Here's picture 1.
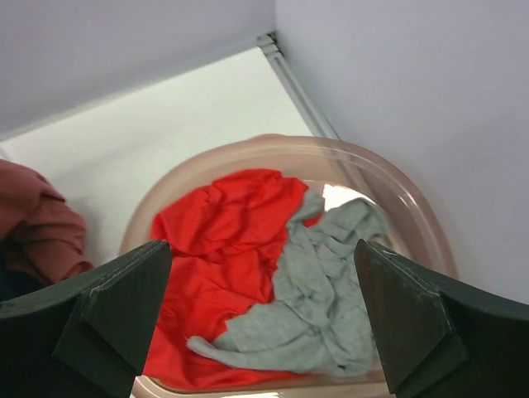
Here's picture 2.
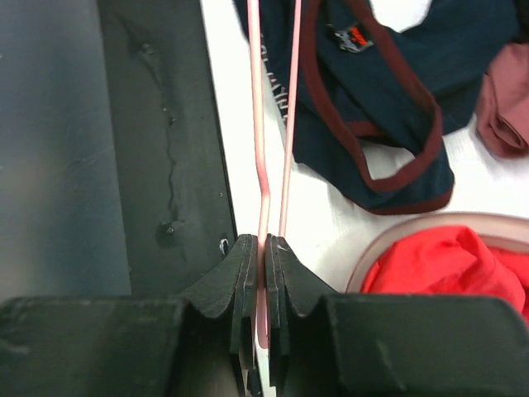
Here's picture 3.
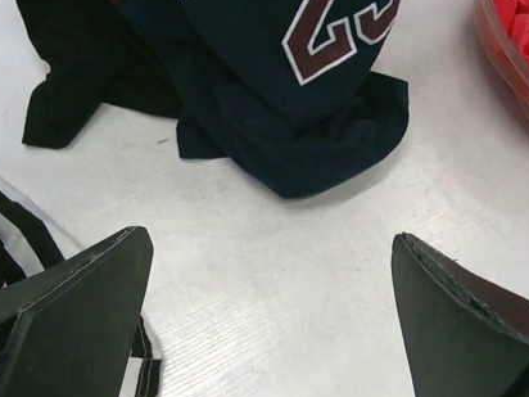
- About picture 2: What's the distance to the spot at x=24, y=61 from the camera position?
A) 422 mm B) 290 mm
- A
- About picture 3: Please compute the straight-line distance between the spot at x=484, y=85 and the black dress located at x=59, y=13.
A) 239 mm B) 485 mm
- B
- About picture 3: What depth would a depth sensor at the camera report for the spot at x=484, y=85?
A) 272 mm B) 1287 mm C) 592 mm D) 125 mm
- C
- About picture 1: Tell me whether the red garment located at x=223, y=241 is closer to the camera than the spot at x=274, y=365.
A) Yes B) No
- B
